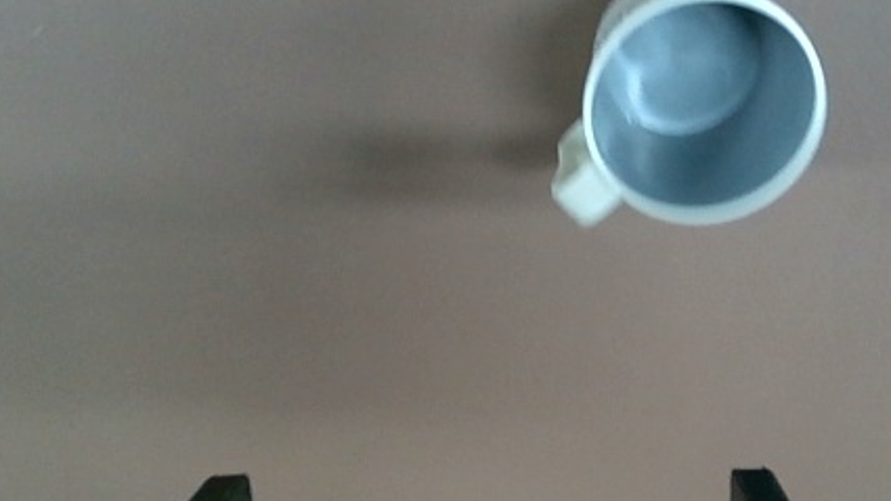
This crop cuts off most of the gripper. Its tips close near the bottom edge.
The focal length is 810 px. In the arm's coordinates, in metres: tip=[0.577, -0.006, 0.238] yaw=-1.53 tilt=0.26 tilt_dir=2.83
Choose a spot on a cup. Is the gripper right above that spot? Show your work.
Cup: pixel (703, 120)
Going straight down, the gripper lands at: (553, 187)
Error right in the image ≈ 0.065 m
Error up in the image ≈ 0.013 m
Image right, in the arm's axes = (cos(yaw), sin(yaw)) = (cos(-1.53), sin(-1.53)) = (0.041, -0.999)
Image up, in the arm's axes = (-sin(yaw), cos(yaw)) = (0.999, 0.041)
Move = error right × image right + error up × image up = 0.065 × (0.041, -0.999) + 0.013 × (0.999, 0.041) = (0.016, -0.064) m
New position = tip + move = (0.577, -0.006) + (0.016, -0.064) = (0.593, -0.070) m
Distance to move = √(0.016² + (-0.064)²) = 0.066 m
Lined up (within 0.02 m)? 0.066 ≥ 0.02, so no
